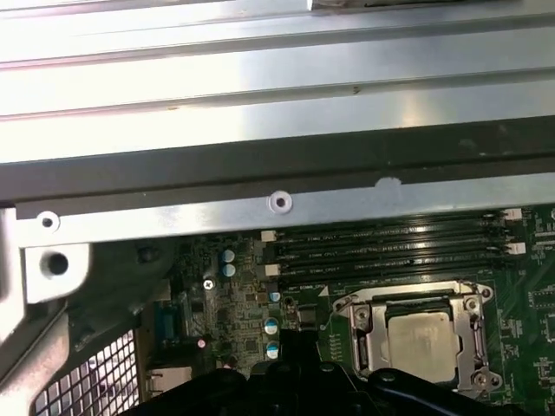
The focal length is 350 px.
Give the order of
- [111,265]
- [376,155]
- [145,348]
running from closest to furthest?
[376,155]
[111,265]
[145,348]

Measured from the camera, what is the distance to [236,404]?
0.098 m

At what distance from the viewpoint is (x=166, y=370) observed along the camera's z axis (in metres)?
0.189

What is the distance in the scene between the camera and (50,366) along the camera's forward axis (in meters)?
0.086

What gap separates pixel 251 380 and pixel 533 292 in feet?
0.673

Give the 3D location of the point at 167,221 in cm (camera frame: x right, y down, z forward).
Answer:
(-2.3, 0.2, 7.2)

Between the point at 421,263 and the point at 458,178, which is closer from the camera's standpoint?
the point at 458,178

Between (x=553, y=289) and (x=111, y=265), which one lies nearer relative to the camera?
(x=111, y=265)

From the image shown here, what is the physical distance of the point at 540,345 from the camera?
21.8cm

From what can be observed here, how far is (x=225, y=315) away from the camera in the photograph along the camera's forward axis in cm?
21.9

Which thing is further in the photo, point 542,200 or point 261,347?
point 261,347

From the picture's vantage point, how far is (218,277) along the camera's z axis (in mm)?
220

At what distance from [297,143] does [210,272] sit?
0.542 ft

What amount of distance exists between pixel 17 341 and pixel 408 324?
197mm

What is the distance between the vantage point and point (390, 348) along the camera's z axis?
0.211m

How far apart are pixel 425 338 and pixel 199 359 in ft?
0.458

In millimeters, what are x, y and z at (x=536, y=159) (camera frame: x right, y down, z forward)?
(55, -11, 72)

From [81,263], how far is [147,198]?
0.069ft

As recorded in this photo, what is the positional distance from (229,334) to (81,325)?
128 mm

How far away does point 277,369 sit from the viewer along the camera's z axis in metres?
0.111

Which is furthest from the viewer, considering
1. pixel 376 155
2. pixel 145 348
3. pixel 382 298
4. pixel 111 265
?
pixel 382 298

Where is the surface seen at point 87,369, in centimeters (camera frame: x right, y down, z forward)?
(-7.7, 6.4, 13.9)

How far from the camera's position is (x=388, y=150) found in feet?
0.232
